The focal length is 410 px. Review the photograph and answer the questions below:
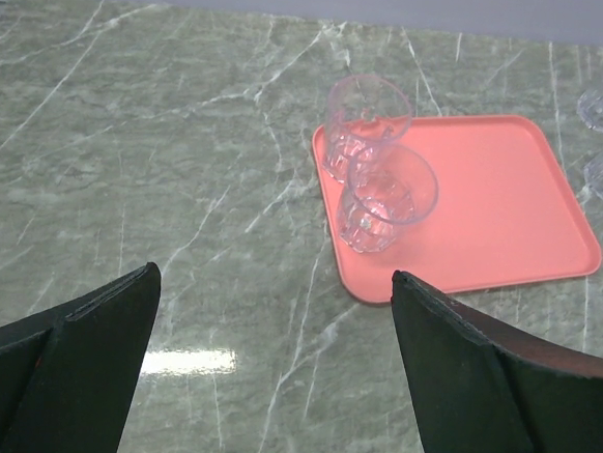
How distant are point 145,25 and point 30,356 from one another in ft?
1.82

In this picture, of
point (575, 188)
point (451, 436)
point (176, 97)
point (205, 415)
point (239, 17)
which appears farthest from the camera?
point (239, 17)

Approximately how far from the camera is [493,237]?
18.03 inches

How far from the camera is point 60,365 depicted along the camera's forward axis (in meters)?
0.09

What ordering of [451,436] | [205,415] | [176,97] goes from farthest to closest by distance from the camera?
[176,97]
[205,415]
[451,436]

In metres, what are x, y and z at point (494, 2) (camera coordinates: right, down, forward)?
(0.274, -0.318, 0.580)

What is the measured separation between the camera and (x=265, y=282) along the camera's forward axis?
39.8 centimetres

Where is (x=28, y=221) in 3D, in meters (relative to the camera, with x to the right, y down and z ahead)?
(-0.268, -0.005, 0.387)

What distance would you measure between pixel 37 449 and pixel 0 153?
1.453 feet

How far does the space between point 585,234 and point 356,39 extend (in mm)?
383

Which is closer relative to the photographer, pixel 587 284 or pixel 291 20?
pixel 587 284

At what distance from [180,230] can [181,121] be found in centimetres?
13.9

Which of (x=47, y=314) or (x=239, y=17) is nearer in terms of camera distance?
(x=47, y=314)

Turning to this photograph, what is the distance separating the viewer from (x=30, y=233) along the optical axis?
38.2cm

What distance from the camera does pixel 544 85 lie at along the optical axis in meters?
0.59

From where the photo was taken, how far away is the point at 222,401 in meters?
0.35

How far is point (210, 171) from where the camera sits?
0.44 meters

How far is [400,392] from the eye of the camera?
1.222 feet

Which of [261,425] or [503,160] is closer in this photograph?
[261,425]

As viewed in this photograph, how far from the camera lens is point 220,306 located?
1.251ft

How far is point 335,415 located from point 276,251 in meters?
0.16

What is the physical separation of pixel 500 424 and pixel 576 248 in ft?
1.59

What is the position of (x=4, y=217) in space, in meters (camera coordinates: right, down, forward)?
(-0.291, -0.009, 0.385)
